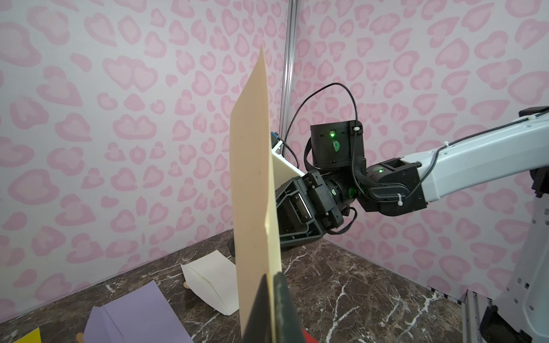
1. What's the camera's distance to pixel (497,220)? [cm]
56.0 centimetres or so.
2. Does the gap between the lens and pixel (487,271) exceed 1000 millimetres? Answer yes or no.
no
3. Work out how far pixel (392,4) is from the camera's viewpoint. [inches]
Roughly 25.9 inches.
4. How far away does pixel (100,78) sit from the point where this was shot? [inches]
About 18.5 inches.
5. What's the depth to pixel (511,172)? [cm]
25.1 centimetres.
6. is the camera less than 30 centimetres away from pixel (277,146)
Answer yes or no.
yes
